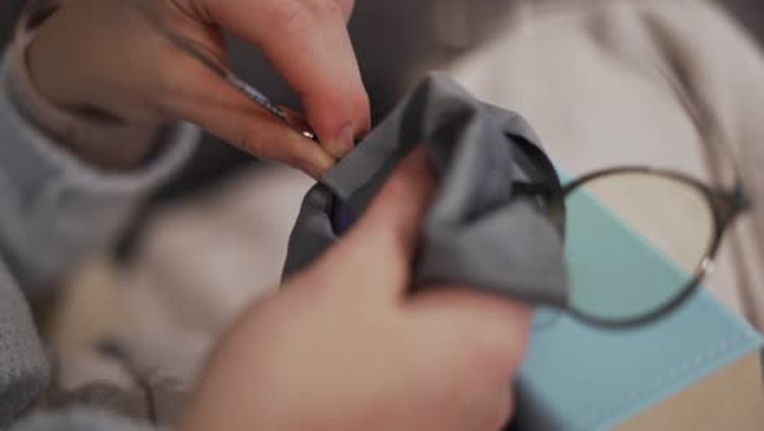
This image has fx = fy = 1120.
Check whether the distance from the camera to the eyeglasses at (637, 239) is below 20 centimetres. No
